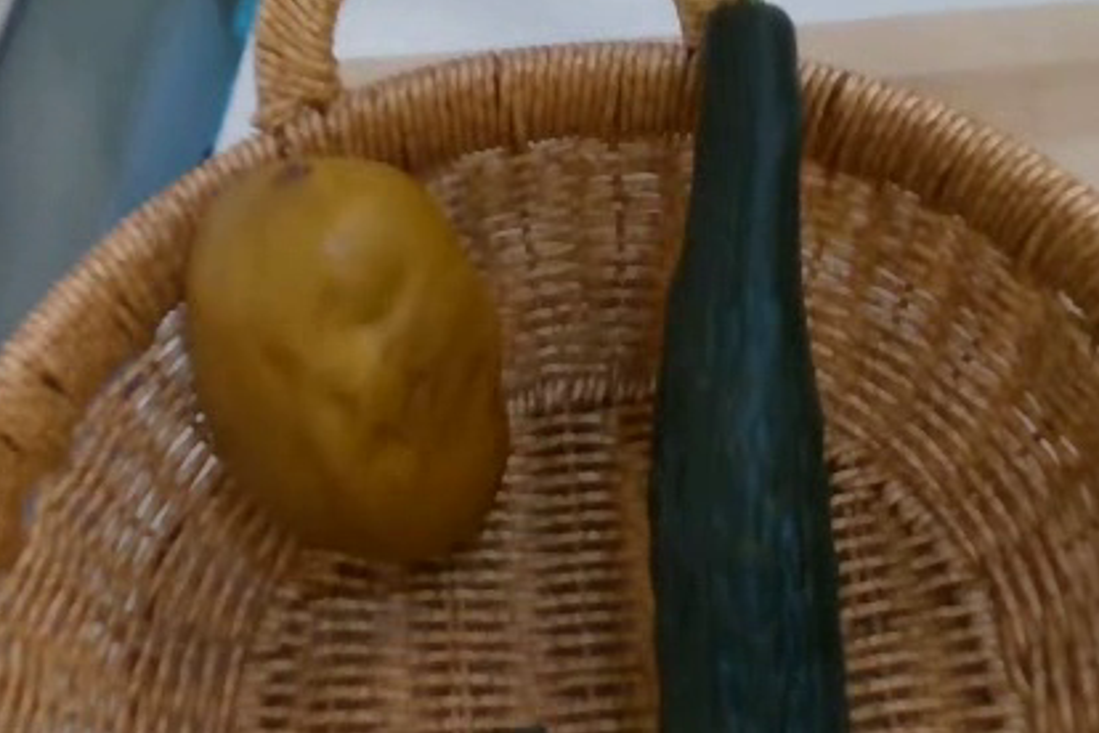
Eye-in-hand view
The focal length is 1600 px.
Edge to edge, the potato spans 6.3cm.
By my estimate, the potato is 30.7cm from the camera.
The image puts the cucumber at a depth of 29.5cm.
